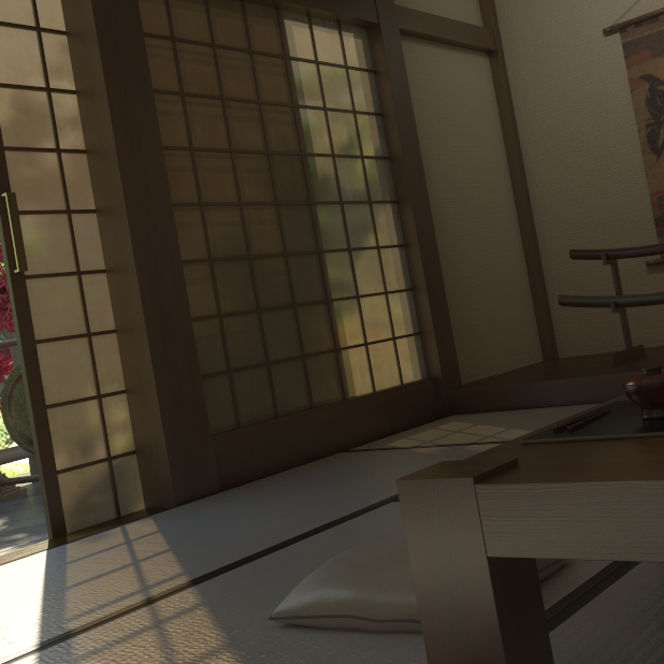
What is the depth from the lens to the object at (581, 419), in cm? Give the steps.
Opposite edges: (554, 432), (609, 411)
True size parallel to the image plane ≈ 10.4 cm
Apparent size = √((609 - 554)² + (432 - 411)²) = 59 px
Focal length ≈ 950 px
Depth = focal length · true size / apparent size = 950 · 10.4 / 59 = 167.5 cm
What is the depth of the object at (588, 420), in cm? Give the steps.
Opposite edges: (566, 430), (609, 412)
True size parallel to the image plane ≈ 8.1 cm
Apparent size = √((609 - 566)² + (430 - 412)²) = 47 px
Depth = focal length · true size / apparent size = 950 · 8.1 / 47 = 163.7 cm
